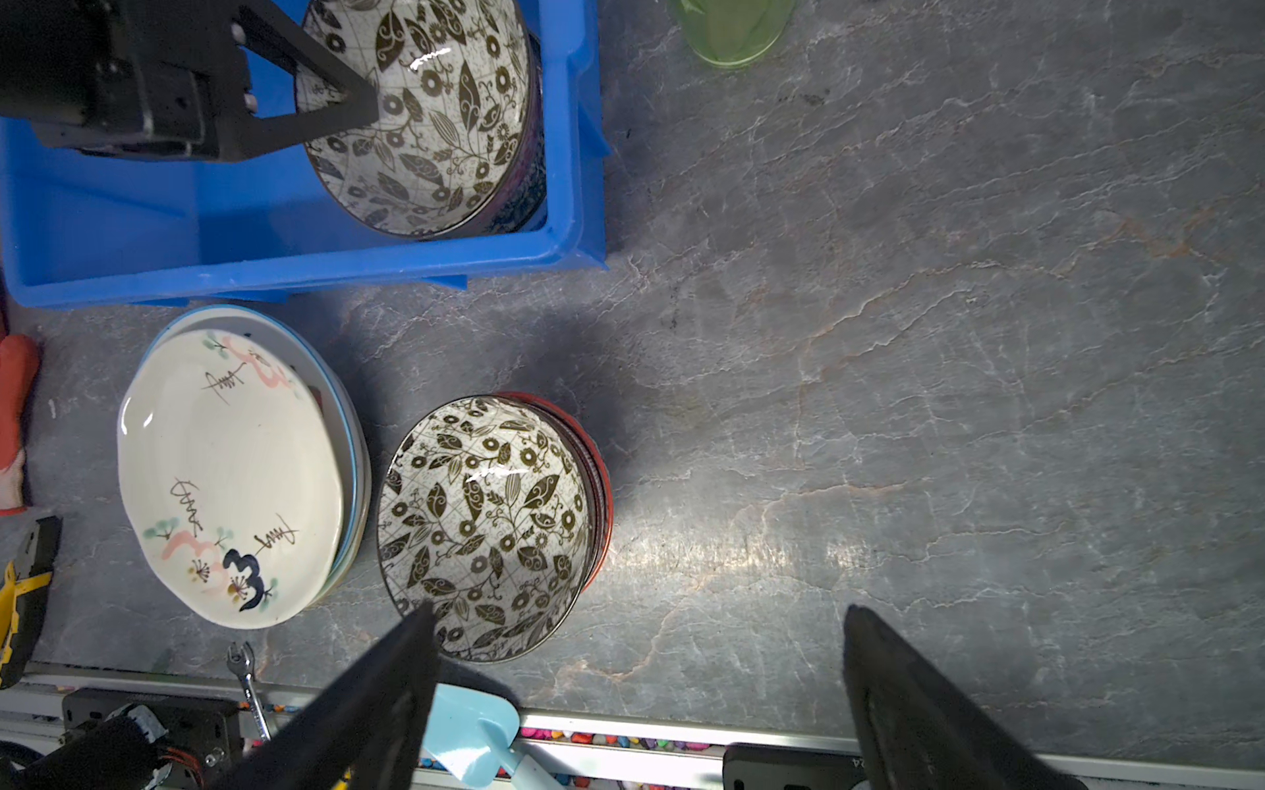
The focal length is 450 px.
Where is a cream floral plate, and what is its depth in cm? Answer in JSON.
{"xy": [485, 525], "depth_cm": 26.2}
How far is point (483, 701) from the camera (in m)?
0.313
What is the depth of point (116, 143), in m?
0.156
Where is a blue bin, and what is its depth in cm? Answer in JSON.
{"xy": [116, 232], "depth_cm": 30.6}
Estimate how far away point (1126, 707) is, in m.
0.236
